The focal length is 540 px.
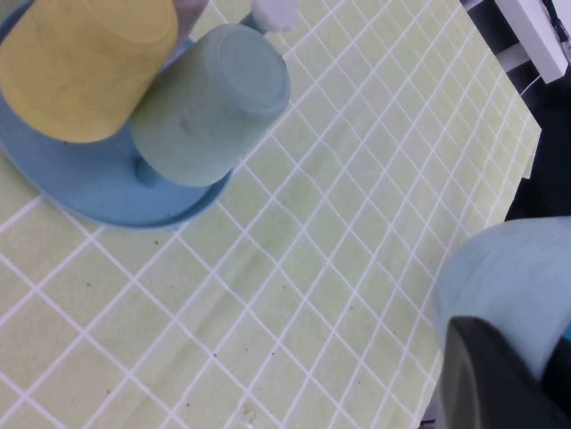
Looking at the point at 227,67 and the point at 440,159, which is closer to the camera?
the point at 227,67

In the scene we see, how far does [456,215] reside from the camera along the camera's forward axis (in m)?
0.652

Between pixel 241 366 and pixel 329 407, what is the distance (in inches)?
3.59

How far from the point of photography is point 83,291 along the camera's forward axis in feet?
1.185

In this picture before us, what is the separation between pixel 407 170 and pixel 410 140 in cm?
4.2

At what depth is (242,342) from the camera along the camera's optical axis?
421 mm

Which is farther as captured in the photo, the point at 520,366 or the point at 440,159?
the point at 440,159

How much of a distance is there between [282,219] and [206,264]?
8.6cm

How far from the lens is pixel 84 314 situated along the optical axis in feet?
1.174

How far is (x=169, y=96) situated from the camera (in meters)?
0.293

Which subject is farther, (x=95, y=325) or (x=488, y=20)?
(x=488, y=20)

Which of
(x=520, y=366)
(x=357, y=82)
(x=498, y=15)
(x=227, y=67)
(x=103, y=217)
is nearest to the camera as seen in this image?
(x=520, y=366)

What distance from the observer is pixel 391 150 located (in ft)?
1.974

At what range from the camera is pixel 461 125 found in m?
0.723

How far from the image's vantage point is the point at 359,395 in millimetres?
477

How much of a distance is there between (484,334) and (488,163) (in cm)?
69.4

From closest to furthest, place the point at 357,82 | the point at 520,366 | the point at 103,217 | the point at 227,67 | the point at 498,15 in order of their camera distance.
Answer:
the point at 520,366
the point at 227,67
the point at 103,217
the point at 357,82
the point at 498,15

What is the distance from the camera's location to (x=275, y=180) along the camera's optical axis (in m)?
0.481

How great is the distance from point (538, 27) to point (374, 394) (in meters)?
0.687

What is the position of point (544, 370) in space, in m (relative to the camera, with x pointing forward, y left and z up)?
(0.088, -0.043, -0.024)

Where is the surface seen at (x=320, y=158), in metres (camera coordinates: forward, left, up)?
(0.522, -0.039, 0.062)

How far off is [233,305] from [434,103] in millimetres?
412

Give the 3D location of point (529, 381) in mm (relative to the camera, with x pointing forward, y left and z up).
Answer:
(82, -37, -24)
